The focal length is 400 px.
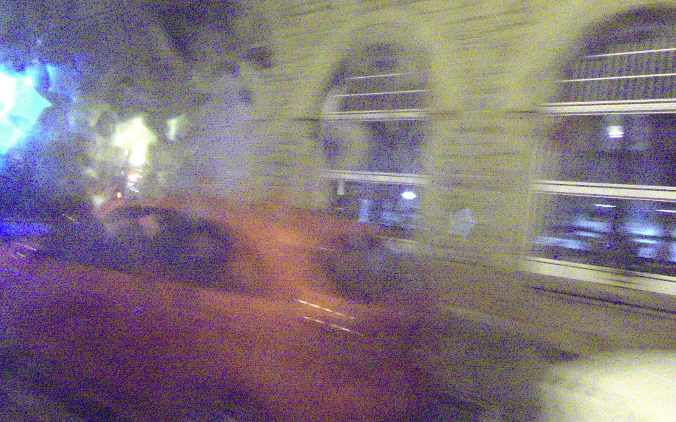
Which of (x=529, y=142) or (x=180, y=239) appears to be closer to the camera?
(x=180, y=239)

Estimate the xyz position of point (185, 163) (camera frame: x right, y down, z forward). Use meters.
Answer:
(-3.16, -0.95, 8.31)

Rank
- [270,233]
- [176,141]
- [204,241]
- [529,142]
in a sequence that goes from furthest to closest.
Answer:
[176,141] > [529,142] > [204,241] > [270,233]

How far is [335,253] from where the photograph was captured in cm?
208

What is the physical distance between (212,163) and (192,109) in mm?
1188

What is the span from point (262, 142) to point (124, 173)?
17.0 ft

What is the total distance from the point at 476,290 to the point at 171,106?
22.9 ft

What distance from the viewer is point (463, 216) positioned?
5048mm

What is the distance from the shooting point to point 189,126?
825 centimetres

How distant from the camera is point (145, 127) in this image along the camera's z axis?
8.87 meters

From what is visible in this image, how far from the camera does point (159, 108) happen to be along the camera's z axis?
8.39m

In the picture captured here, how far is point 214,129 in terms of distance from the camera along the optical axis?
8108 mm

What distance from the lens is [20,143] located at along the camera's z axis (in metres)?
14.0

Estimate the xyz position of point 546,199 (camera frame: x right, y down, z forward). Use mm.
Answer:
(2630, -131, 4935)

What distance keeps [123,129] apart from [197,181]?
3.33 metres

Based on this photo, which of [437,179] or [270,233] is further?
[437,179]

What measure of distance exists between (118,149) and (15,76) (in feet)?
19.6

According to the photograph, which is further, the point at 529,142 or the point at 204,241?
the point at 529,142

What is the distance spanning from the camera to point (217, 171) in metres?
8.01

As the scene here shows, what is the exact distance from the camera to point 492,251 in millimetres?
4849

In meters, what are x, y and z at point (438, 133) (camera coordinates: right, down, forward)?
(1.35, -0.99, 5.30)

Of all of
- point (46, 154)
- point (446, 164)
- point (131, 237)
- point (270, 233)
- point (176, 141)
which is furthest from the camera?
point (46, 154)

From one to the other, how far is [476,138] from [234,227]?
382cm
